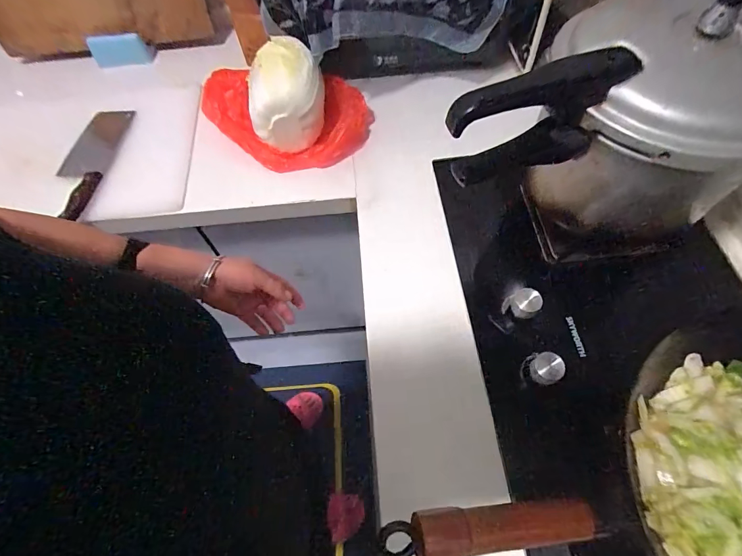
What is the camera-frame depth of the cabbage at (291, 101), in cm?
73.1
